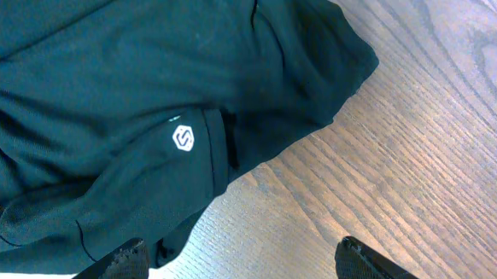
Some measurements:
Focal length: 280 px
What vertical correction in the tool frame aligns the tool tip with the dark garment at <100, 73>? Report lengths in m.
Up 0.031m.
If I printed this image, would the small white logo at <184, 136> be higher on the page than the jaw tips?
Yes.
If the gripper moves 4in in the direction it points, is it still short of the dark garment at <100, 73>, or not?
Yes.
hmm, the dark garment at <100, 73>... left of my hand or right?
Left.
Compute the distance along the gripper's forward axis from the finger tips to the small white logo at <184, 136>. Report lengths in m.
Approx. 0.122m.
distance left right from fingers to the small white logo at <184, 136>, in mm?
Left 45mm.
